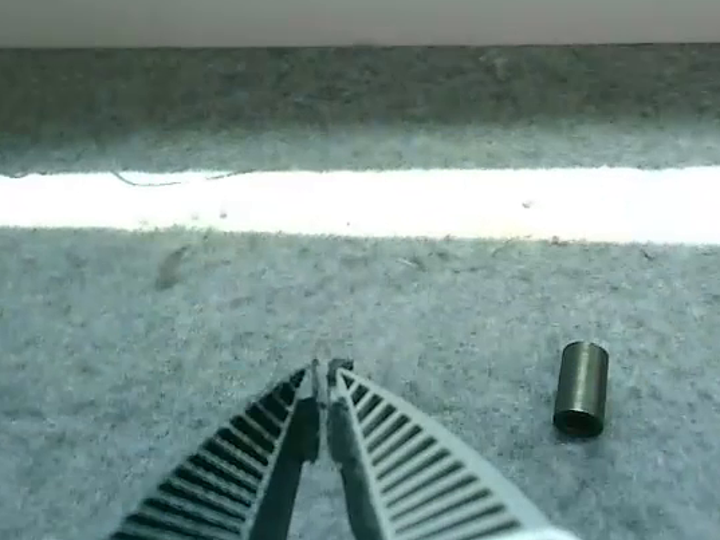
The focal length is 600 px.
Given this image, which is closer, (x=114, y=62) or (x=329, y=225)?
(x=329, y=225)

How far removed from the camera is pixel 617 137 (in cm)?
36.6

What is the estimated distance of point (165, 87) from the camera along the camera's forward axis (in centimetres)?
39.3

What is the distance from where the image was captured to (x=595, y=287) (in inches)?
11.12

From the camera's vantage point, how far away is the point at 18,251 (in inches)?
11.42

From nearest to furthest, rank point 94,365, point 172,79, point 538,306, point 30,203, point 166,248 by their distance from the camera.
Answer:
point 94,365 < point 538,306 < point 166,248 < point 30,203 < point 172,79

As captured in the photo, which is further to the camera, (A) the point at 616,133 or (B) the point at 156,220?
(A) the point at 616,133

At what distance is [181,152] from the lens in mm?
347

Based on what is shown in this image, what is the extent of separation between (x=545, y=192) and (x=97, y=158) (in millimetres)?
249

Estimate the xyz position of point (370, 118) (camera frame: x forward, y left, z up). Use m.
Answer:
(0.375, -0.007, 0.093)

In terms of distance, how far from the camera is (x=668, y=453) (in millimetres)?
226

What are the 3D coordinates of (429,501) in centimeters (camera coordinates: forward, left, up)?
(8.6, -1.0, -3.3)

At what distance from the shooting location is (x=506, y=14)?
1.410 ft

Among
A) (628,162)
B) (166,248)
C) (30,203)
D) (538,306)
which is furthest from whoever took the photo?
(628,162)

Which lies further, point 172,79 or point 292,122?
point 172,79

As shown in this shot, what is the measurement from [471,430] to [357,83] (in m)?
0.256

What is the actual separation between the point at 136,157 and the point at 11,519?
20.4 cm

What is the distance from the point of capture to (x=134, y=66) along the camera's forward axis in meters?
0.411

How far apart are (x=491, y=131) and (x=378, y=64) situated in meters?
0.102

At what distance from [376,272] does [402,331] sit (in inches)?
1.43

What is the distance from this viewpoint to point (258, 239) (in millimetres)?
299

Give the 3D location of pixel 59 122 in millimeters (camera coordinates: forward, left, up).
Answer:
(364, 180, 88)

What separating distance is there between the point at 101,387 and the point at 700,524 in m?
0.226
